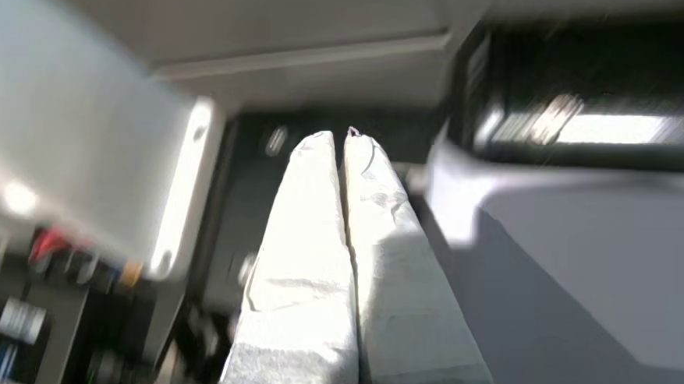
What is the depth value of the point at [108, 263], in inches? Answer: 13.2 inches.
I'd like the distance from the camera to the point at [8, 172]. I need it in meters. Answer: 0.248 meters.
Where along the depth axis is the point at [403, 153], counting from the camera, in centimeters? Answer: 31.0 centimeters.
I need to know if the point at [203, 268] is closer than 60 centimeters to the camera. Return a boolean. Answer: True
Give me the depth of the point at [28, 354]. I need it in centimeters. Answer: 32.2 centimeters.
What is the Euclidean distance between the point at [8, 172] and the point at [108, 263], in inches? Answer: 4.3 inches.
